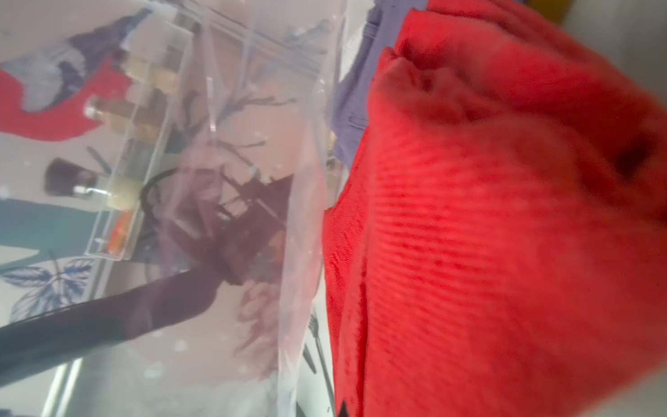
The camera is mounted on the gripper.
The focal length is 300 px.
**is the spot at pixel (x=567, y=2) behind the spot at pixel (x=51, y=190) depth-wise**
no

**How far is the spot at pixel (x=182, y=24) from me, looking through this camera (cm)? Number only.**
77.5

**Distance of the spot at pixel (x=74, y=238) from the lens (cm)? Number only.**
67.4

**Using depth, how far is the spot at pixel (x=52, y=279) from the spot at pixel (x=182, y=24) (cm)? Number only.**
57.0

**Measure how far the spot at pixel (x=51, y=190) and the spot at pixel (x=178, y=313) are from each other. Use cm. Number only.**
35.2

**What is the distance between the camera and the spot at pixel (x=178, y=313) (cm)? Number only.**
42.2

